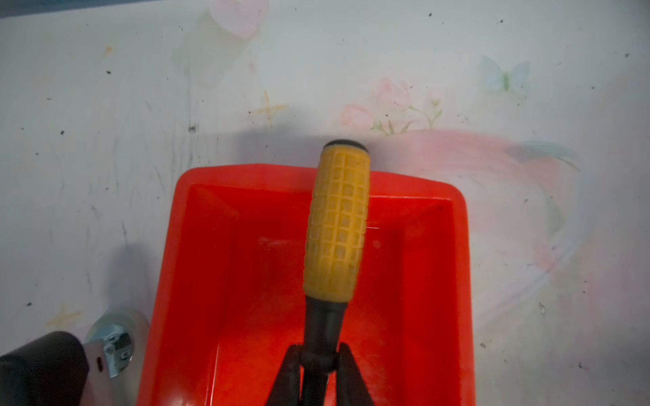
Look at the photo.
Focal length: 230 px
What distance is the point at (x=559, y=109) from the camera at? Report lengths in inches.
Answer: 7.5 inches
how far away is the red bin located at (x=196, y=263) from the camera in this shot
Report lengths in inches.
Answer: 5.0 inches
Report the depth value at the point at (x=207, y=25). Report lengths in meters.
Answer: 0.205 meters
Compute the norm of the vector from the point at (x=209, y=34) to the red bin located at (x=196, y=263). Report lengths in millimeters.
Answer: 194 millimeters
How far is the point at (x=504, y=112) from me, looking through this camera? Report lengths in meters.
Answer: 0.188 meters
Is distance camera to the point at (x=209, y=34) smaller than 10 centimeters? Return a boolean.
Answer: False
